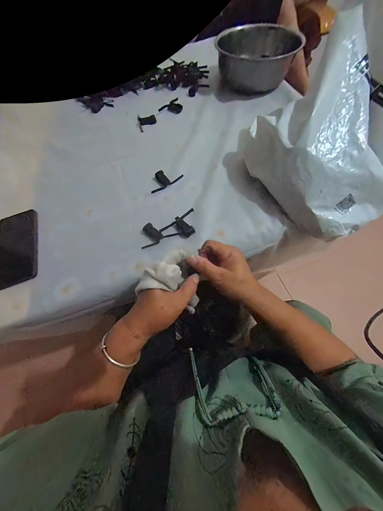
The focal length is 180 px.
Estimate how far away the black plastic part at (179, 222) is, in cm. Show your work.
Endpoints: (159, 230), (193, 210)
Real span ≈ 7.9 cm
Apparent span = √((193 - 159)² + (230 - 210)²) = 39 px
Depth = focal length · real span / apparent span = 180 · 7.9 / 39 = 36.5 cm
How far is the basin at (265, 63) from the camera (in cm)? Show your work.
Endpoints: (214, 44), (305, 44)
Real span ≈ 27.2 cm
Apparent span = 305 - 214 = 91 px
Depth = focal length · real span / apparent span = 180 · 27.2 / 91 = 53.8 cm
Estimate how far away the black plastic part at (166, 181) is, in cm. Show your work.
Endpoints: (150, 192), (183, 175)
Real span ≈ 8.5 cm
Apparent span = √((183 - 150)² + (192 - 175)²) = 37 px
Depth = focal length · real span / apparent span = 180 · 8.5 / 37 = 41.4 cm
